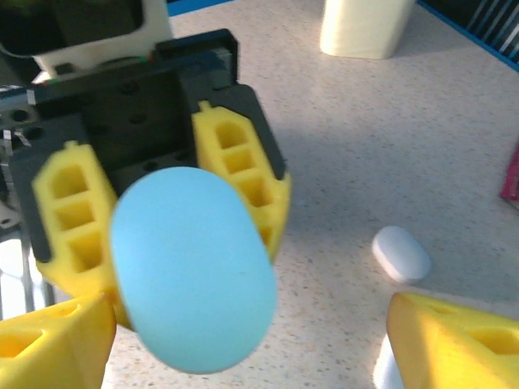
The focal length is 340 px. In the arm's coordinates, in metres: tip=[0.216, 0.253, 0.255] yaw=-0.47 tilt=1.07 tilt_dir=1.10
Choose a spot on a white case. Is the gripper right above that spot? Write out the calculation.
White case: at (400, 253)
Where the gripper would land: (250, 311)
Offset right in the picture ≈ 0.150 m
Offset up in the picture ≈ 0.110 m
Picture right, in the arm's axes = (cos(yaw), sin(yaw)) = (cos(-0.47), sin(-0.47)) = (0.892, -0.453)
Picture up, in the arm's axes = (-sin(yaw), cos(yaw)) = (0.453, 0.892)
Move = offset right · picture right + offset up · picture up = 0.150 · (0.892, -0.453) + 0.110 · (0.453, 0.892) = (0.184, 0.030) m
Target = tip + move = (0.216, 0.253) + (0.184, 0.030) = (0.400, 0.283) m
Distance to move = √(0.184² + 0.030²) = 0.186 m
Lined up (within 0.02 m)? 0.186 ≥ 0.02, so no
